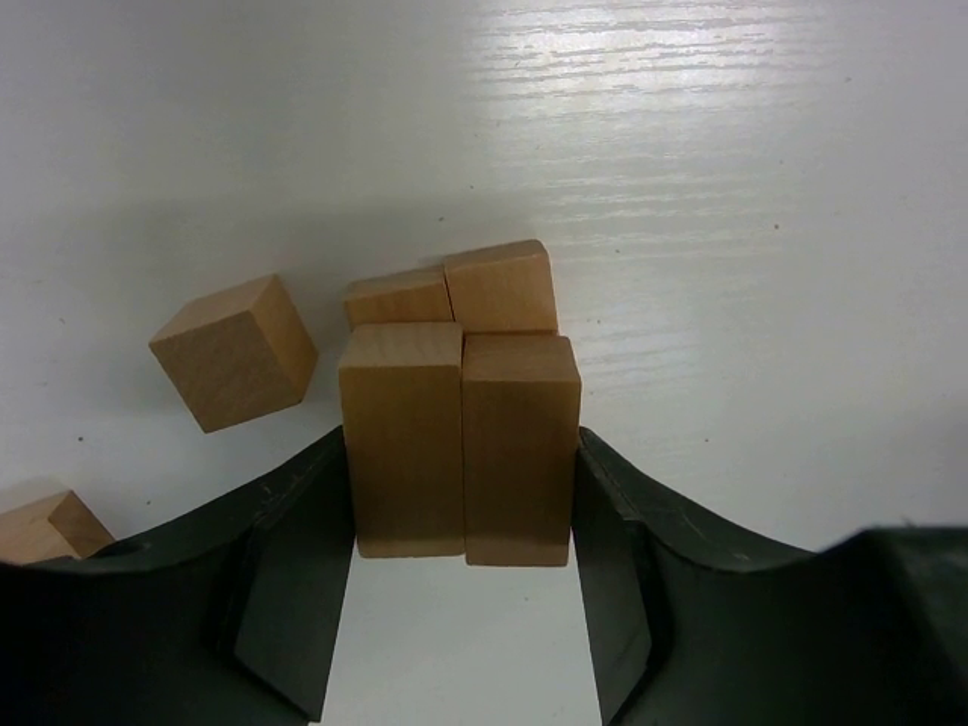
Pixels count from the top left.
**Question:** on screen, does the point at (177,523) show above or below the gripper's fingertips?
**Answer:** below

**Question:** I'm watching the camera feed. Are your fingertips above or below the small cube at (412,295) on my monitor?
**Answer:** below

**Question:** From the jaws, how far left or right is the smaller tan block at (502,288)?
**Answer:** right: 0.010 meters

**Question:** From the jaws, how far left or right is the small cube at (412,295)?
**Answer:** left: 0.011 meters

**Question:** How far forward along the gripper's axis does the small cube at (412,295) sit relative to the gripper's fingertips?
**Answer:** 0.019 meters

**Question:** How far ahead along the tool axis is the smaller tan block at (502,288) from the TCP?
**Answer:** 0.022 meters

